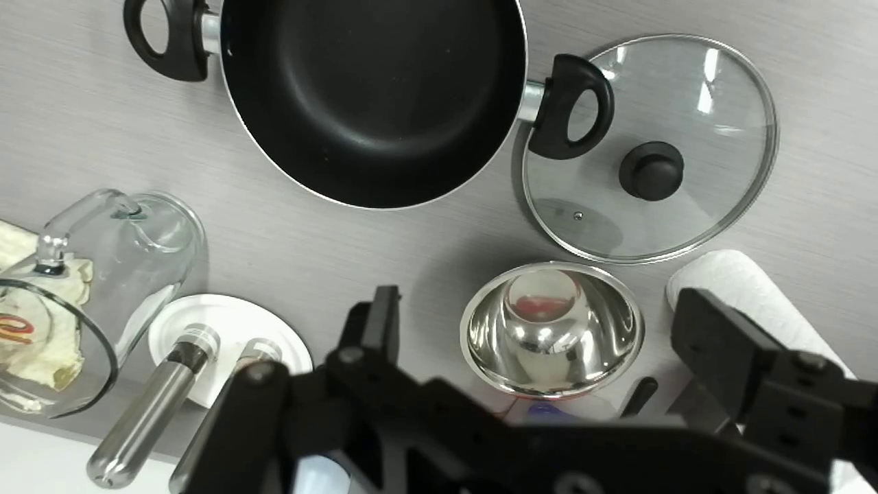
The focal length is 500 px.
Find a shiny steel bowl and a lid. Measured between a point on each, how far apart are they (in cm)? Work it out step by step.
Shiny steel bowl: at (549, 344), depth ≈ 61.6 cm
Lid: at (720, 186), depth ≈ 52.6 cm
Gap across the image ≈ 24.2 cm
Depth gap = 61.6 - 52.6 = 9.0 cm
Straight-line distance = sqrt(gap across the image^2 + depth gap^2) = sqrt(24.2^2 + 9.0^2) = 25.8 cm
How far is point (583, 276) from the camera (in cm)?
55.8
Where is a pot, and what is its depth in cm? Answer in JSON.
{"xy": [370, 103], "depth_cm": 51.1}
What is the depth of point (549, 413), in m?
0.707
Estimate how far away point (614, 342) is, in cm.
57.5
